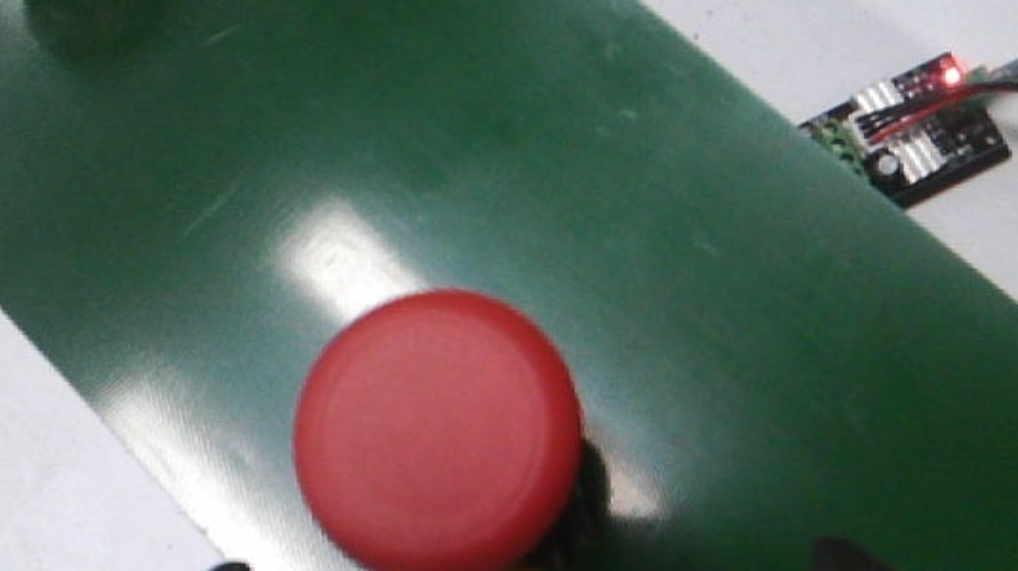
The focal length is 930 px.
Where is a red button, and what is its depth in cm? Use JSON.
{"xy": [438, 438], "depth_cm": 11.3}
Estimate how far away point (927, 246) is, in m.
0.193
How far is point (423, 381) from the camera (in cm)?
11.5
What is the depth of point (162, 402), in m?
0.207
